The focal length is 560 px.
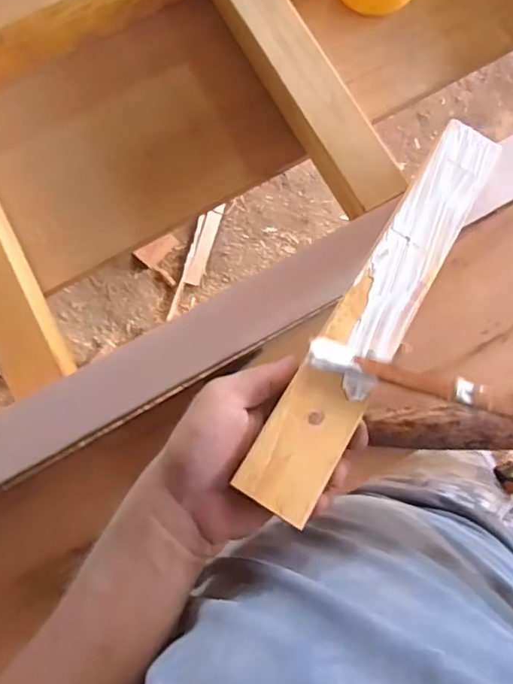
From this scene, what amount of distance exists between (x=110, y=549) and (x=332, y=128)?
0.37 metres

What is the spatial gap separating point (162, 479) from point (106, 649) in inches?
3.65

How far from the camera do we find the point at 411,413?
1.585 feet

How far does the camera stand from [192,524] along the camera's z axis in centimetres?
37.3

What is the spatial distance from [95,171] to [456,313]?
1.309ft

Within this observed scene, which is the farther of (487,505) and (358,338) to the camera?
(487,505)

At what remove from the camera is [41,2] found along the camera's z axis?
512 mm

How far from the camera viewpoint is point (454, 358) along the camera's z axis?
0.50 m

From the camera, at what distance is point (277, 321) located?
0.48 meters

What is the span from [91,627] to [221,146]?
17.00 inches

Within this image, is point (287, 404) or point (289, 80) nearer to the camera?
point (287, 404)

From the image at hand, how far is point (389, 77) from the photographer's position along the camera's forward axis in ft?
1.86

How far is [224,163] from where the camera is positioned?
0.58 m

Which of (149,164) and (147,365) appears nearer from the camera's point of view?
(147,365)

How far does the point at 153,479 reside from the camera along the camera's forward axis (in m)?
0.37

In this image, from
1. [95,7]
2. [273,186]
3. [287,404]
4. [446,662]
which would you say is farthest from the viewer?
[273,186]

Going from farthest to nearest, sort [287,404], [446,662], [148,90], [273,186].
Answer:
1. [273,186]
2. [148,90]
3. [287,404]
4. [446,662]

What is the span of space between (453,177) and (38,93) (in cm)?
44.7

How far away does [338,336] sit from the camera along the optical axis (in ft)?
1.25

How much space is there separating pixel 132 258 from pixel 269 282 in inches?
40.18

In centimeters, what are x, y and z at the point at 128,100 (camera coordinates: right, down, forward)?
(-14.0, -26.5, 59.3)

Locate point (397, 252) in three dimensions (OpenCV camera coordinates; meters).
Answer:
(0.104, -0.066, 0.398)

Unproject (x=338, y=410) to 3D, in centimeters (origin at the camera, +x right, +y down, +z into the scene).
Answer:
(5.4, 4.3, 37.0)
